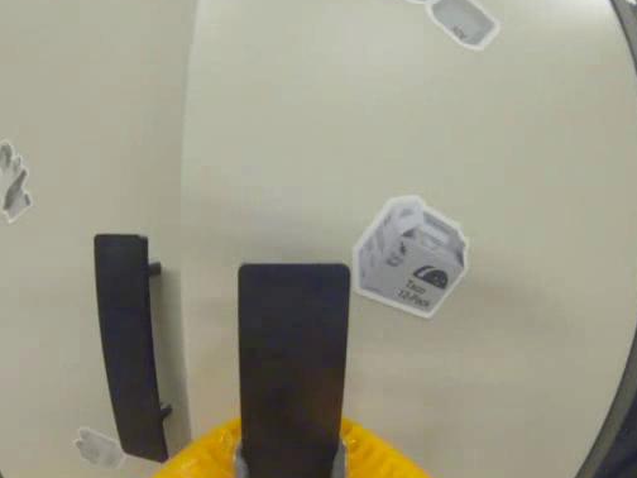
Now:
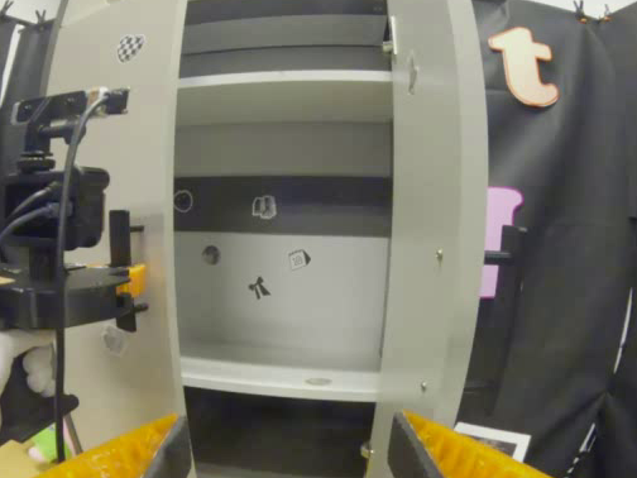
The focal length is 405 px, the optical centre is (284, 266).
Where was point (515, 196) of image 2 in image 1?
hidden
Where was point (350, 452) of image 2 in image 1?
out of view
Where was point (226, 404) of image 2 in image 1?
out of view
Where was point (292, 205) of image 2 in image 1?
hidden
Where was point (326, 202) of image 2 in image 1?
hidden
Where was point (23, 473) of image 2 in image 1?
out of view
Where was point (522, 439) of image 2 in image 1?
out of view
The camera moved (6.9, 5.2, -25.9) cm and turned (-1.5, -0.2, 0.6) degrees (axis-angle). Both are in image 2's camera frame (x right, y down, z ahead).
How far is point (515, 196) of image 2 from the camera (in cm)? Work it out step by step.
In image 1: hidden, so can't triangulate
Estimated depth ≈ 88.0 cm
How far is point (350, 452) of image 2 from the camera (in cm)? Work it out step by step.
In image 1: out of view, so can't triangulate
Estimated depth ≈ 66.9 cm
